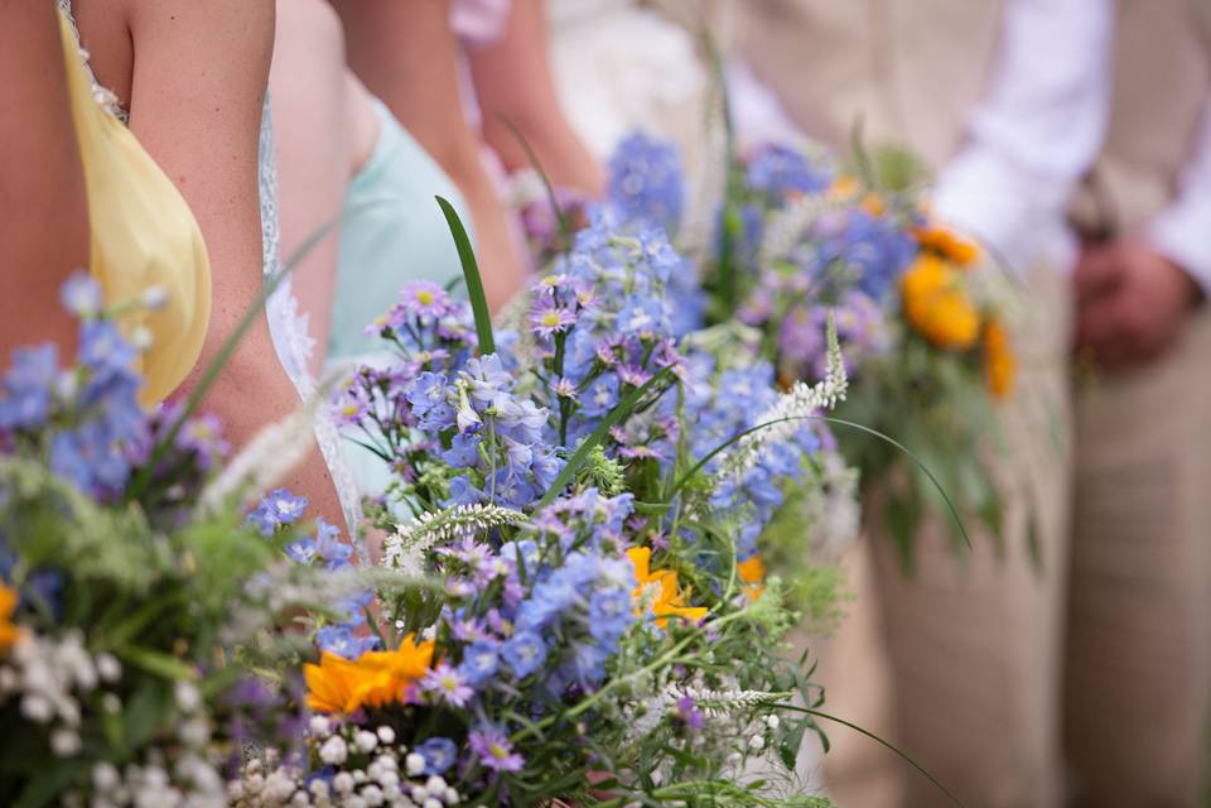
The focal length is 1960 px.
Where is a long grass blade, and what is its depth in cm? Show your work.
Pixel: (842, 423)
Edges: (703, 456), (945, 489)
Size in pixels = √((945 - 703)² + (489 - 456)²) = 244 px
True size ≈ 15.0 cm
Depth = focal length · true size / size in pixels = 1960 · 15.0 / 244 = 120.5 cm
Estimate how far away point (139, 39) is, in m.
1.206
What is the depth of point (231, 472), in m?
0.946
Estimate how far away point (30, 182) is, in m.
1.051
